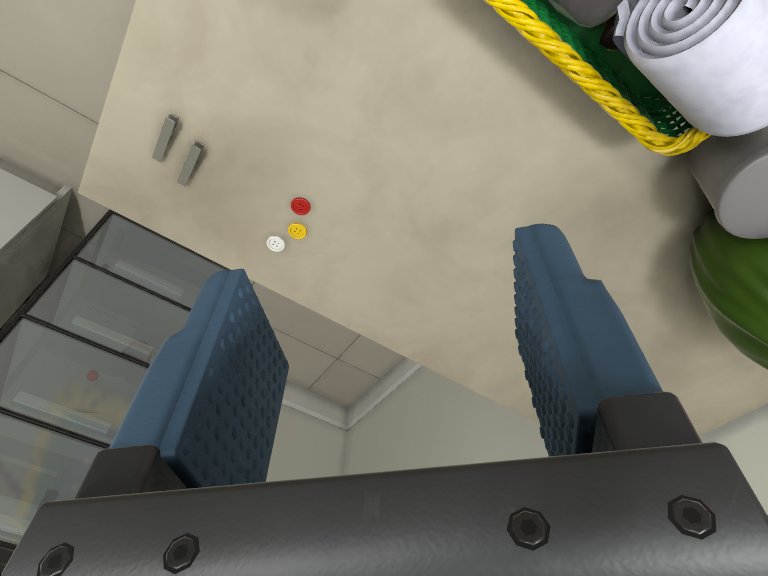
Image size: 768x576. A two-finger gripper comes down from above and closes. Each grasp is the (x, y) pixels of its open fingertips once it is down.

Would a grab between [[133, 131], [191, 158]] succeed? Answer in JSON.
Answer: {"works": false, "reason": "blocked"}

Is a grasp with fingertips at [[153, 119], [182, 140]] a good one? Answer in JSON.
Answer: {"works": true}

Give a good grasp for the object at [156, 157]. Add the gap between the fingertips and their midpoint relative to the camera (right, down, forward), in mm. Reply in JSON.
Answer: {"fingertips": [[149, 129], [180, 148]], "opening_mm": 32, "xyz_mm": [-214, -146, 484]}

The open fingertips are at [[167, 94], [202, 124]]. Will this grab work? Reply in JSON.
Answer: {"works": false, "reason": "misses"}

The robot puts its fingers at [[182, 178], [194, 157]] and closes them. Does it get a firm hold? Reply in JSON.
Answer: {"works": false, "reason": "too_narrow"}

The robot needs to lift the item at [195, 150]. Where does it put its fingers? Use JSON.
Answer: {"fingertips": [[175, 156], [204, 173]]}

